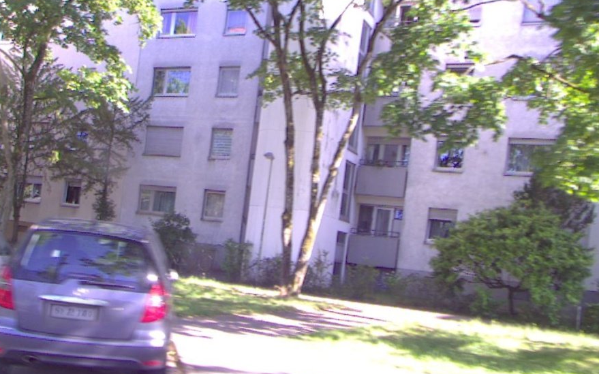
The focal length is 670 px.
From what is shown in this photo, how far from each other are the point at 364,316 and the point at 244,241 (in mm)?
14064

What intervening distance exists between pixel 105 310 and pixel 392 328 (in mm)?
9156

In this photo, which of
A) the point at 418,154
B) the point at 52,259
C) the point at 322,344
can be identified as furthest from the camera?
the point at 418,154

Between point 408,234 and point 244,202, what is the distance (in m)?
7.64

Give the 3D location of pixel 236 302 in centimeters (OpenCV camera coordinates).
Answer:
(-149, 260, 1558)

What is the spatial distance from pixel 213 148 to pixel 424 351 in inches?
844

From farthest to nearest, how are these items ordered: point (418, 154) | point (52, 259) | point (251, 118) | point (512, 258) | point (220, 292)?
1. point (251, 118)
2. point (418, 154)
3. point (512, 258)
4. point (220, 292)
5. point (52, 259)

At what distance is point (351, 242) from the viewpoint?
91.0 ft

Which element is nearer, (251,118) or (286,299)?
(286,299)

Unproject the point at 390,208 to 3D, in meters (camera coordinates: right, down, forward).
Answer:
(3.80, 0.88, 28.26)

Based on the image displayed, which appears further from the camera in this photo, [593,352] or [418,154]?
[418,154]

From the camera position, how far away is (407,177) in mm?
27209

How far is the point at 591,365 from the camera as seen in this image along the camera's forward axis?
11668mm

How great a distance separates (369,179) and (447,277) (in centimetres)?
679

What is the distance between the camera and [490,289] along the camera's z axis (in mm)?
25293

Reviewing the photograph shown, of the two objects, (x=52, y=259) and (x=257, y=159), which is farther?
(x=257, y=159)

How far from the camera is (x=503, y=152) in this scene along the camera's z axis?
2591cm

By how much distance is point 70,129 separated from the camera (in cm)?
2860

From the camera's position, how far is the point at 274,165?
25058mm

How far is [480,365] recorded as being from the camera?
10.4 metres

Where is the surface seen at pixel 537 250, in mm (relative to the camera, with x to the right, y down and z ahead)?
(7229, 1863, 20611)

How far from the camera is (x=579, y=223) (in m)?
23.4

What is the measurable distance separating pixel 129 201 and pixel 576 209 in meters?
19.9
